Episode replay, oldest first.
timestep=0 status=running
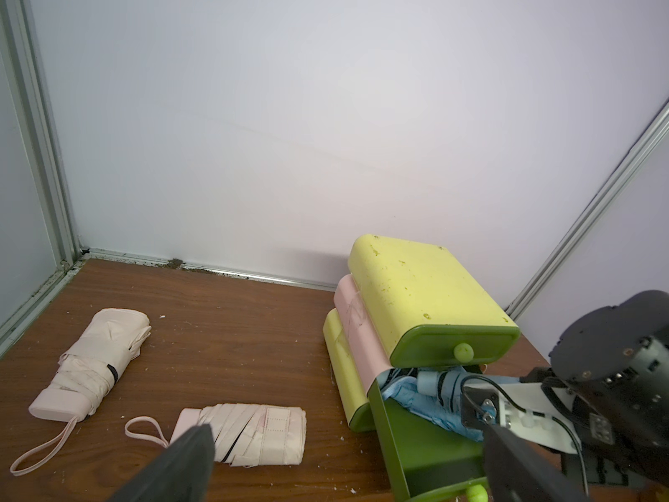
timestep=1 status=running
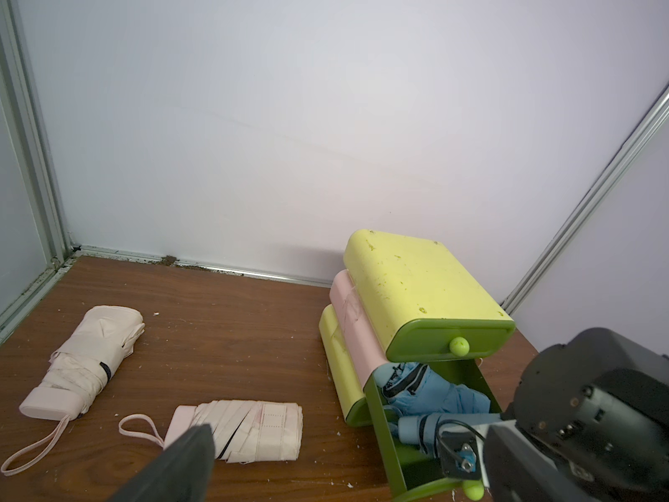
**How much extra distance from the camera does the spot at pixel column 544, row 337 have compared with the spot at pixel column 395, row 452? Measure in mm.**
500

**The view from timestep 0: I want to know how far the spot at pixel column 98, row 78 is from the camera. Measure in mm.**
471

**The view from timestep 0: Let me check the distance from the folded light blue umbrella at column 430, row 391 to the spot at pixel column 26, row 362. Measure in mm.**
528

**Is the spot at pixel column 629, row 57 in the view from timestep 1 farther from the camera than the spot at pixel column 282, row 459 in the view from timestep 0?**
yes

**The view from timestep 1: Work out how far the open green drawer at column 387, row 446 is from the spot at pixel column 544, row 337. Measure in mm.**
739

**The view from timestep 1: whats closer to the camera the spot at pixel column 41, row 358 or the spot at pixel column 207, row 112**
spot at pixel column 41, row 358

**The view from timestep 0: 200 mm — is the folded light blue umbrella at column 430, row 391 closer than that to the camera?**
no

